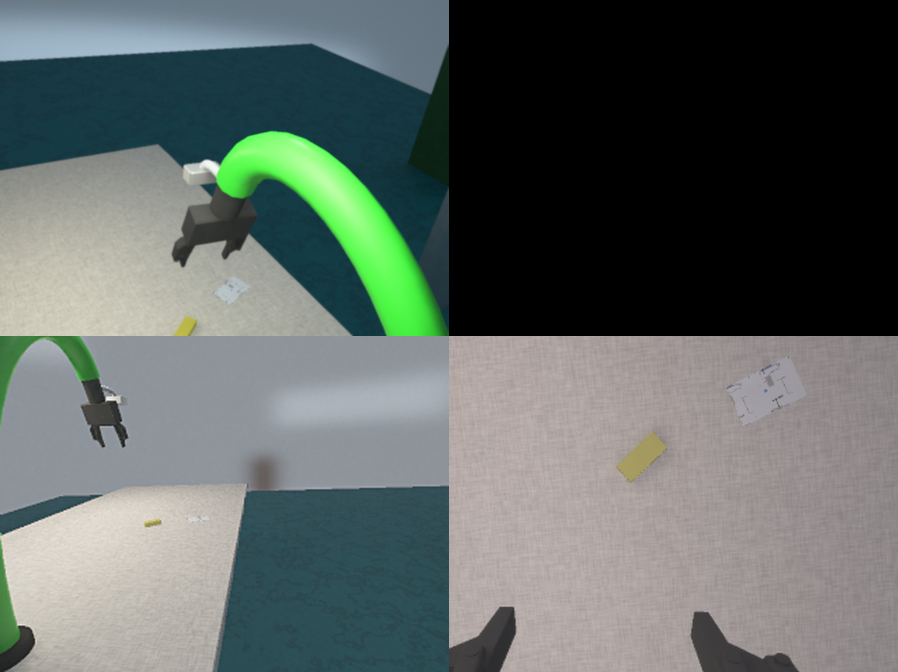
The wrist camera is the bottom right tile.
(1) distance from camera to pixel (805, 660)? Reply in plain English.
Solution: 46.1 centimeters or so.
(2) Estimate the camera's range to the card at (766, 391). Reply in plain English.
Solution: About 45.6 centimeters from the camera.
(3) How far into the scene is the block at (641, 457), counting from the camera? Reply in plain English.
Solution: Its depth is about 41.0 centimeters.
